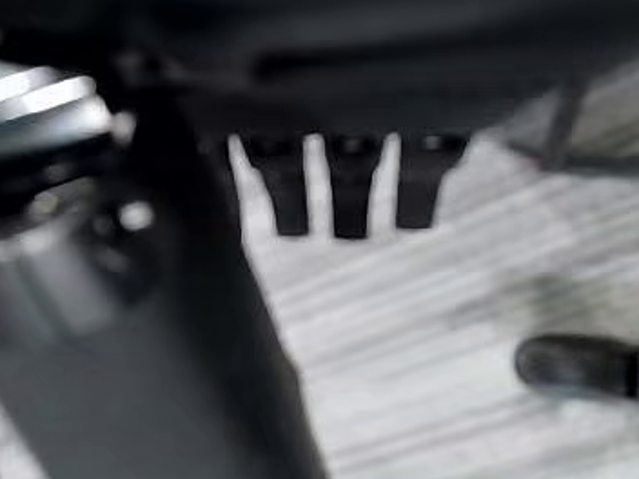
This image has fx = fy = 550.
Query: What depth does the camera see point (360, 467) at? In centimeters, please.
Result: about 65.9cm
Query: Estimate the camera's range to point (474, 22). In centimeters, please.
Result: about 5.5cm
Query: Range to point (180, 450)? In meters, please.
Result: about 0.075m
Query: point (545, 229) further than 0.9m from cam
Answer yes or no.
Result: no
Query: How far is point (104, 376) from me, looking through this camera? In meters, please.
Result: about 0.067m
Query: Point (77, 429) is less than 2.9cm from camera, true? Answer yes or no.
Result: no
